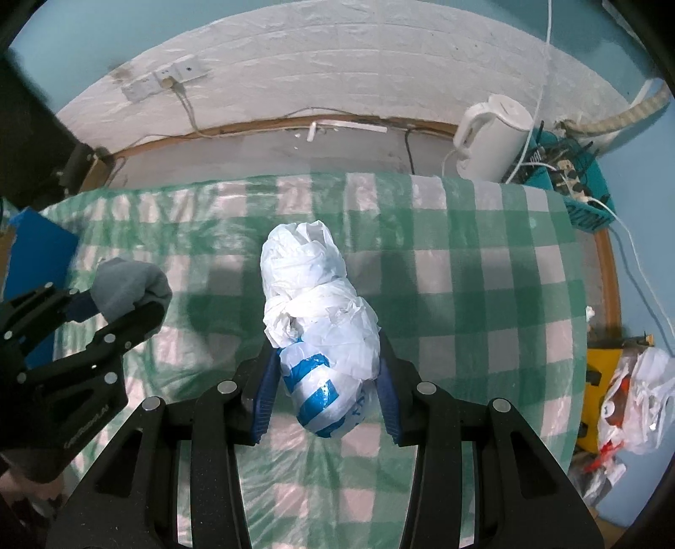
**Question:** depth of the surface at (422, 355)
No need to be exact. Don't use digits.
**Answer:** Nineteen centimetres

**Question:** camera to the surface at (389, 245) longer than camera to the white kettle?
**Answer:** Nope

**Question:** Is a green checked tablecloth visible?
**Answer:** Yep

**Question:** I need the depth offset of the surface at (298, 123) relative to the surface at (204, 402), please. No need to be exact. Don't use digits.
**Answer:** Sixty-five centimetres

**Question:** Give the pixel coordinates of a knotted white plastic bag.
**Answer:** (314, 308)

